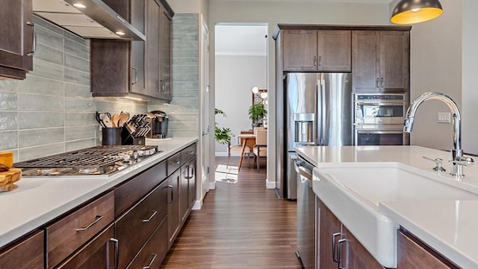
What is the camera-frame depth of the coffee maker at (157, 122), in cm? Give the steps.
Opposite edges: (158, 110), (158, 138)
Physical size across the line of sight ~ 32.0 cm
Size in pixels = 138 - 110 = 28 px
Focal length ~ 300 px
Depth = focal length * physical size / size in pixels = 300 * 32.0 / 28 = 342.9 cm
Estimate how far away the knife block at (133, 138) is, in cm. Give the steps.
Opposite edges: (121, 136), (145, 136)
Physical size across the line of sight ~ 21.0 cm
Size in pixels = 145 - 121 = 24 px
Depth = focal length * physical size / size in pixels = 300 * 21.0 / 24 = 262.5 cm
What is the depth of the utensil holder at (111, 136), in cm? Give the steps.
Opposite edges: (101, 136), (121, 136)
Physical size across the line of sight ~ 16.4 cm
Size in pixels = 121 - 101 = 20 px
Depth = focal length * physical size / size in pixels = 300 * 16.4 / 20 = 246.0 cm
